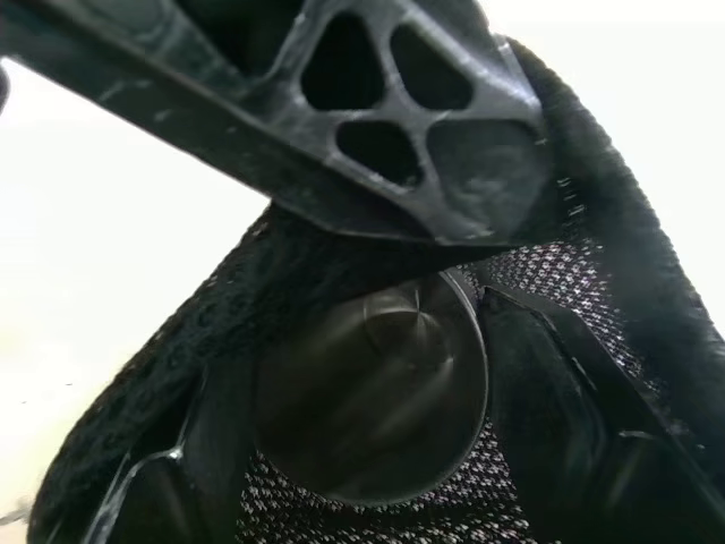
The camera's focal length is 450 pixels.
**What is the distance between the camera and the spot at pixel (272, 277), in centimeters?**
It's 6.3 centimeters away.

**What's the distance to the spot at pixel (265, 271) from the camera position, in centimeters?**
It's about 6.3 centimeters away.

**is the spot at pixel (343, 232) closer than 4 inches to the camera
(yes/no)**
yes

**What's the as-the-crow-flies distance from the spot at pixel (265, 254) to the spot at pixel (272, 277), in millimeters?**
approx 3 millimeters

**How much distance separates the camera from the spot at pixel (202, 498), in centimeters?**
6.4 centimeters from the camera.

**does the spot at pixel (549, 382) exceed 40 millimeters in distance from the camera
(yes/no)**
yes

